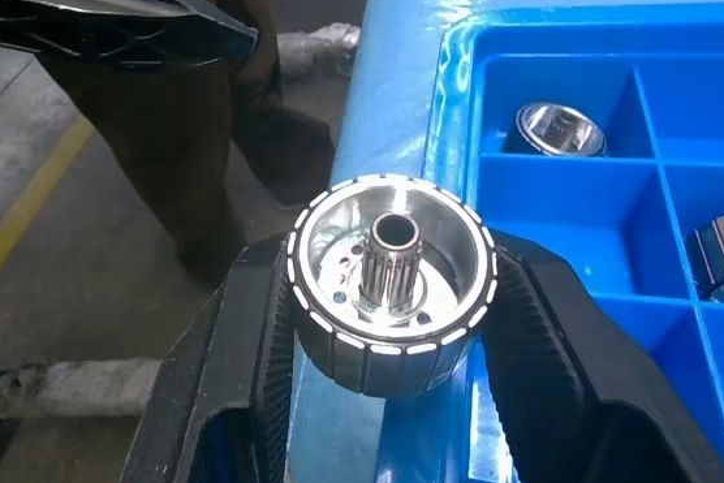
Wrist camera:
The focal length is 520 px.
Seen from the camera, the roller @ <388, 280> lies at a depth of 8.3 centimetres.
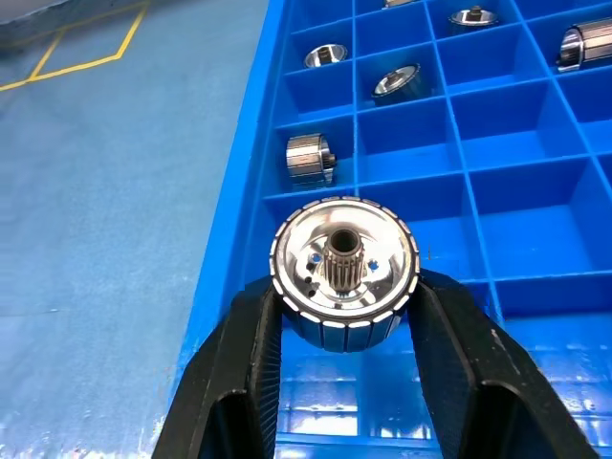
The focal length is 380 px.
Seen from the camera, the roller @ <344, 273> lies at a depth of 9.0 centimetres.
